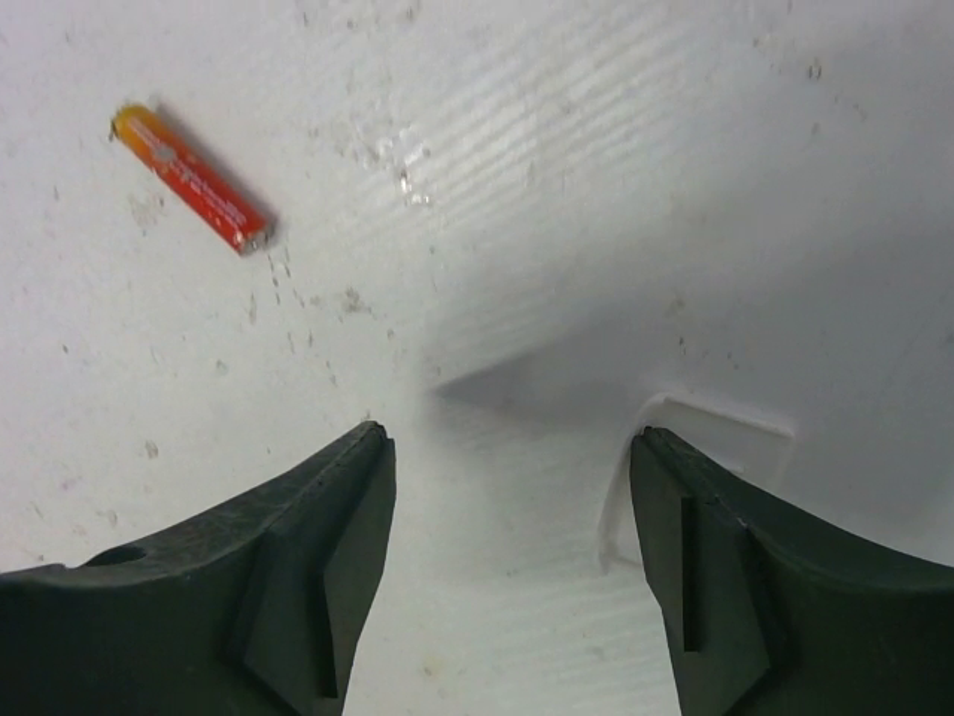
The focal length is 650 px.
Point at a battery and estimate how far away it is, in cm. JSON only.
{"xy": [142, 130], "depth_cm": 15.0}
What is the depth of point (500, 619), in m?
0.18
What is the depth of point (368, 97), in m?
0.14
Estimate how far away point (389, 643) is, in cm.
19.7
